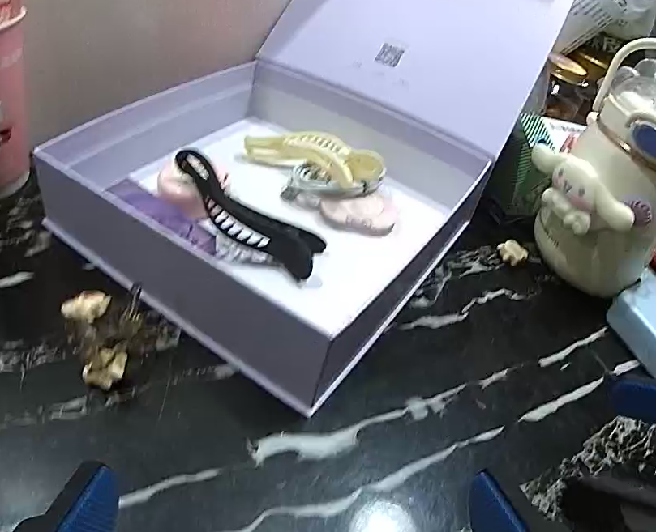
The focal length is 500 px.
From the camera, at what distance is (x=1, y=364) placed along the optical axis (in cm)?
21.7

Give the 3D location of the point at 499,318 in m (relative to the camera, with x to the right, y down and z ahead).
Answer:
(0.113, 0.032, 0.313)

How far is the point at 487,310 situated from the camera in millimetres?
317

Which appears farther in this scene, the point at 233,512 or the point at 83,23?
the point at 83,23

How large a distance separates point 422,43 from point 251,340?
282 mm

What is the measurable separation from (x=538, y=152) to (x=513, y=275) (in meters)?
0.093

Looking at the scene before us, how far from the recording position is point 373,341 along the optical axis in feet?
0.905

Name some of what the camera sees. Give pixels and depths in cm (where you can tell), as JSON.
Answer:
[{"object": "lilac box", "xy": [347, 343]}, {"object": "black marble bench", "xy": [209, 513], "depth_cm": 18.8}, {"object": "cream bottle", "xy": [615, 189], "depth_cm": 28.6}, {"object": "black hair clip", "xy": [247, 216], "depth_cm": 28.3}]

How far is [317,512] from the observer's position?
198 millimetres

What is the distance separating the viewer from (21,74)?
0.279 m

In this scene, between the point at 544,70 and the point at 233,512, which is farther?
the point at 544,70

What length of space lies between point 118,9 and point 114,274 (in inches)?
8.55

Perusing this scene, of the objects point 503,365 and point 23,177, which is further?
point 23,177

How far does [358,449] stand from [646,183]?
24.8 centimetres

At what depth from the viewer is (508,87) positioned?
0.347 m

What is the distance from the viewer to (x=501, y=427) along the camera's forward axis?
0.822 feet

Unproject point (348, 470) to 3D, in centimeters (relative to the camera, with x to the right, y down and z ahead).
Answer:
(1.0, 9.4, 21.7)

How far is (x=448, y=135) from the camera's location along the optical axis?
360mm
